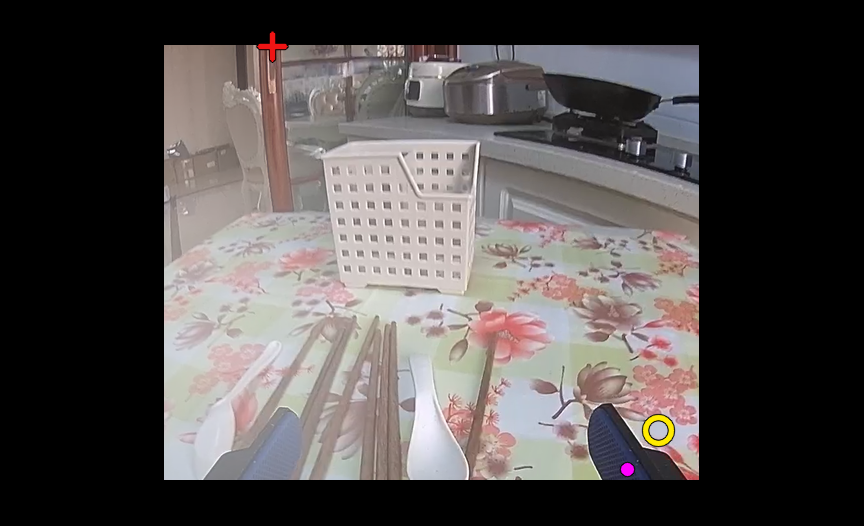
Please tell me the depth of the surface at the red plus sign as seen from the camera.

~127.8 cm

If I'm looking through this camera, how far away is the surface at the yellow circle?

~23.5 cm

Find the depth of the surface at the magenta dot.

~7.9 cm

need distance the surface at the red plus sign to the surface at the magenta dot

~162.7 cm

